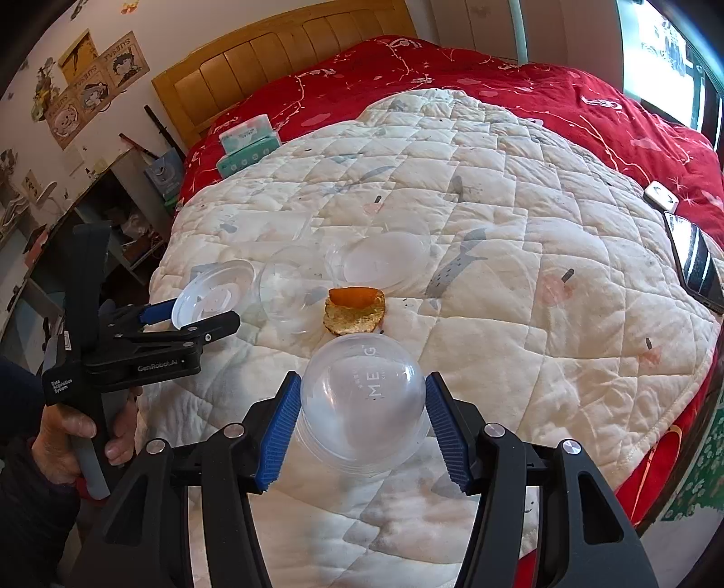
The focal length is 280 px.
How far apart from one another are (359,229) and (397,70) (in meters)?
1.295

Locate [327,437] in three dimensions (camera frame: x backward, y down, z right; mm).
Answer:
(-117, 59, -15)

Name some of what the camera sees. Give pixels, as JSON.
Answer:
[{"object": "clear dome lid", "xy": [364, 398]}, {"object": "posters", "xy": [91, 86]}]

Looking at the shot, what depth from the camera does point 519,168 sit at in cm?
28.4

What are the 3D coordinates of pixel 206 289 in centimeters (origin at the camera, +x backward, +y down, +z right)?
(-25.8, -2.0, -16.1)

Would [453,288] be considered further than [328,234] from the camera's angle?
No

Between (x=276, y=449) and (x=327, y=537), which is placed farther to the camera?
(x=327, y=537)

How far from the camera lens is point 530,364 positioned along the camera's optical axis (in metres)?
0.145

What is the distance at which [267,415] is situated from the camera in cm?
8.5

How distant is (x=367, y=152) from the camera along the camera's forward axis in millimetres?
389

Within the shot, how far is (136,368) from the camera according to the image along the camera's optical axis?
123 millimetres

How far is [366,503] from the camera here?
0.126m

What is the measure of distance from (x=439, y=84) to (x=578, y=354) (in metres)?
0.970

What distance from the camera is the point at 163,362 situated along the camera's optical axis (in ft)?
0.436

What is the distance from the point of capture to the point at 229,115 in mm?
1120

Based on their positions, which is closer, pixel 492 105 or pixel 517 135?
pixel 517 135

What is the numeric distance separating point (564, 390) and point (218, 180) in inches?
28.67

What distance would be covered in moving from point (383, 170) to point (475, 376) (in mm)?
292
